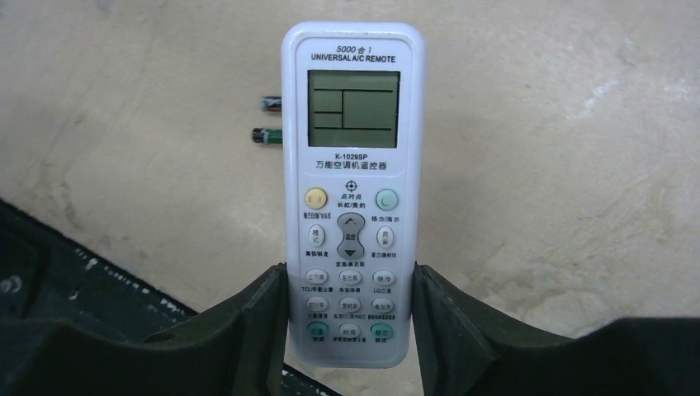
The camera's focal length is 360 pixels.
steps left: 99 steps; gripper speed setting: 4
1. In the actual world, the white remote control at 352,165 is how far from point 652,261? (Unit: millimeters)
181 mm
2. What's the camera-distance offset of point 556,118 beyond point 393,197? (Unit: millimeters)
72 mm
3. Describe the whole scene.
A white universal A/C remote stands upright in the frame between two dark gripper fingers, above a worn, beige surface. Two small battery-like cylinders stick out from behind its left side. A dark object with a speckled edge fills the lower left corner.
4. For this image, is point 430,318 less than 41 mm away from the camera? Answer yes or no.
no
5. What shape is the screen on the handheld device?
The screen is a rectangle.
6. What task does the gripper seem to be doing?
It seems to be gripping or picking up a remote control.
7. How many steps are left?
99 steps
